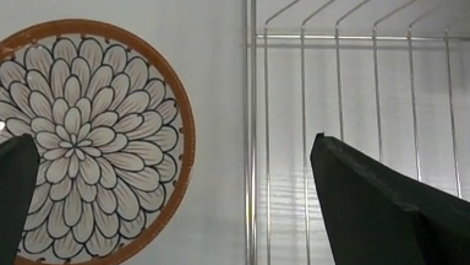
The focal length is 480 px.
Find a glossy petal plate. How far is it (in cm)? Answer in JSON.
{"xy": [99, 99], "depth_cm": 41.1}
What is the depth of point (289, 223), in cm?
38.8
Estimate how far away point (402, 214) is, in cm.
8.5
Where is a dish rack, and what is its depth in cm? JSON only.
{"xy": [386, 49], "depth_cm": 42.4}
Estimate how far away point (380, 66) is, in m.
0.42
